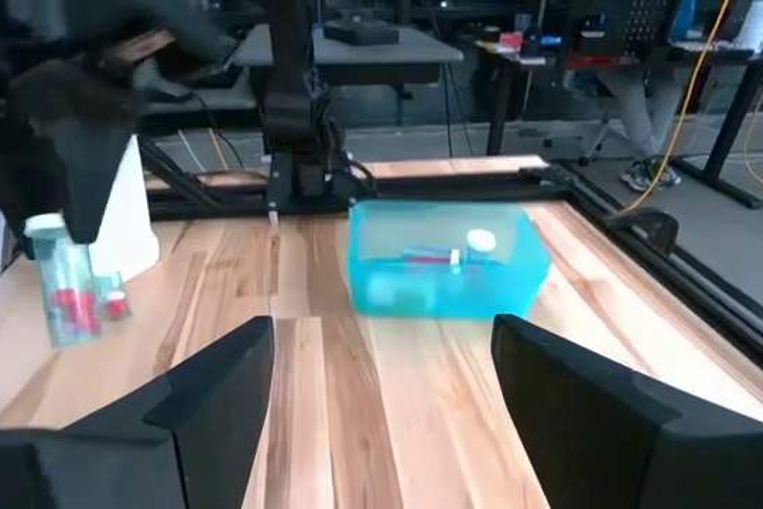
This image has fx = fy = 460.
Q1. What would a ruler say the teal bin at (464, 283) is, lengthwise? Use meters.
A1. 0.176 m

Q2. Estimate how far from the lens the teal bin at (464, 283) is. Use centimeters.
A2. 40.8 cm

